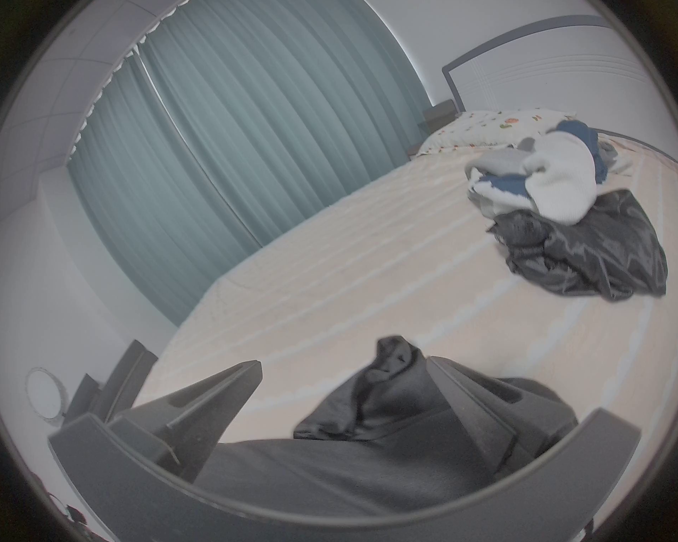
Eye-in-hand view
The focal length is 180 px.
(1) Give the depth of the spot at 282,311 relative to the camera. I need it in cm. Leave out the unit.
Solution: 37.1
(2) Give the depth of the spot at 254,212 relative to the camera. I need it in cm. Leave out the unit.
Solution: 128.5
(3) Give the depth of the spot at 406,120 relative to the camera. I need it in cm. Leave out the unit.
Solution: 110.5
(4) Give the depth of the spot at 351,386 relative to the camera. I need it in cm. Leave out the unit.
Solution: 14.6
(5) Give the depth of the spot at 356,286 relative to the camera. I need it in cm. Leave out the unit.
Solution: 30.7
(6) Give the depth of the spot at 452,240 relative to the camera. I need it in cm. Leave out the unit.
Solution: 26.5
